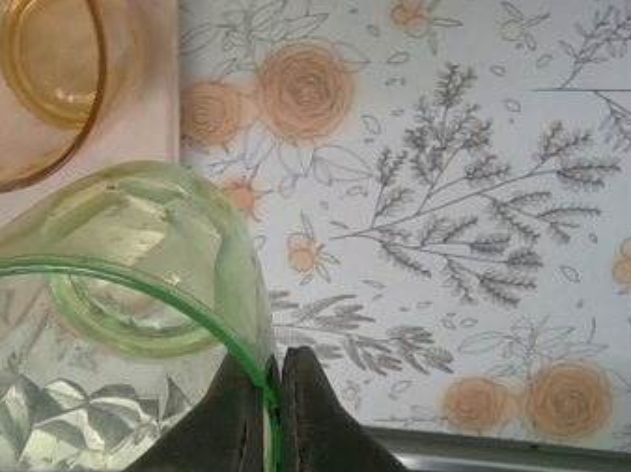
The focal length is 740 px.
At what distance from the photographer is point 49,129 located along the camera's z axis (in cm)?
31.0

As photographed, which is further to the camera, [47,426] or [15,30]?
[15,30]

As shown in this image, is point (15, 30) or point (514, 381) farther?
point (514, 381)

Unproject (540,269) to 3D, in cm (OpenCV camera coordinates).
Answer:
(9.6, 1.5, 31.8)

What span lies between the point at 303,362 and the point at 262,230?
0.632 feet

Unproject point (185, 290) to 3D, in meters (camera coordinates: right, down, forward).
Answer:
(-0.023, 0.010, 0.127)

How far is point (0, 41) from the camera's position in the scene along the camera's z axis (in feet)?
0.973

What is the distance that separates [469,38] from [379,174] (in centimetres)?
6.4

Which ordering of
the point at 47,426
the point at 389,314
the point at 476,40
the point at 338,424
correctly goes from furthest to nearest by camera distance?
the point at 389,314 > the point at 476,40 > the point at 47,426 > the point at 338,424

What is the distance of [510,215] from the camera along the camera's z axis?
0.313 metres

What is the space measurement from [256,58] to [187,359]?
0.162 m

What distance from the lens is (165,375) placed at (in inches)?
6.92

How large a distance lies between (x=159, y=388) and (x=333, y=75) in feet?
0.559

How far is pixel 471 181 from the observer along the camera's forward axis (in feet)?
1.019

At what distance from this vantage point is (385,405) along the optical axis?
0.337 m

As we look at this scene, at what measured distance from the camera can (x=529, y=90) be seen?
0.985 feet

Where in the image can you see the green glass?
[62,362]

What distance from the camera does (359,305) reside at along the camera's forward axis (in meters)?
0.326
